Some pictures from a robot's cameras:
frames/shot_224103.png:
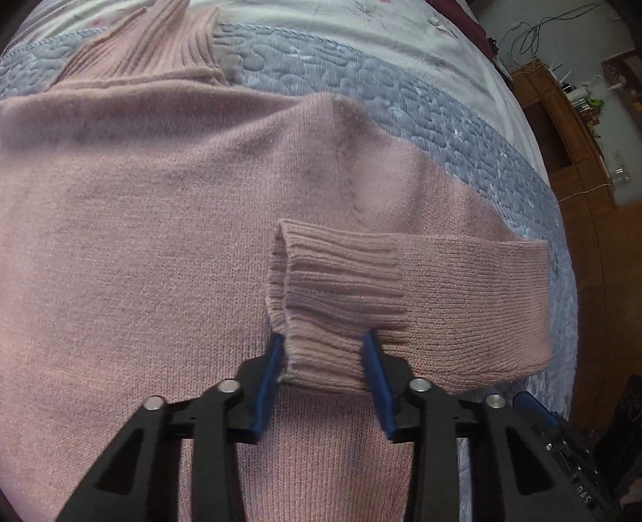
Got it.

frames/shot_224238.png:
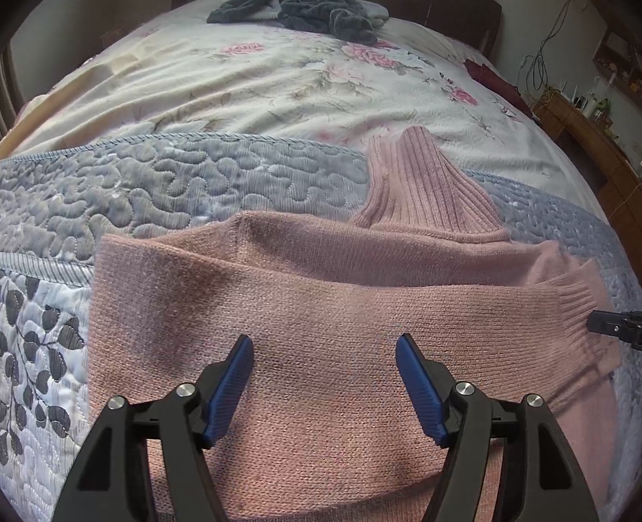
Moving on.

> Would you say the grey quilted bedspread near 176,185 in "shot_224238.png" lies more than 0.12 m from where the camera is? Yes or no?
Yes
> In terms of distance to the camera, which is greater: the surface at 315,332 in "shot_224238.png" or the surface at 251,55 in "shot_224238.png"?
The surface at 251,55 in "shot_224238.png"
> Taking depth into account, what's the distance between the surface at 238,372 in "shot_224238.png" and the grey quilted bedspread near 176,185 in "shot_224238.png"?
0.167 m
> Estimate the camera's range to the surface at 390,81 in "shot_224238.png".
0.415 m
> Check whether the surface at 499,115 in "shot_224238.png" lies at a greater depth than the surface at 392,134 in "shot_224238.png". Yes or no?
Yes
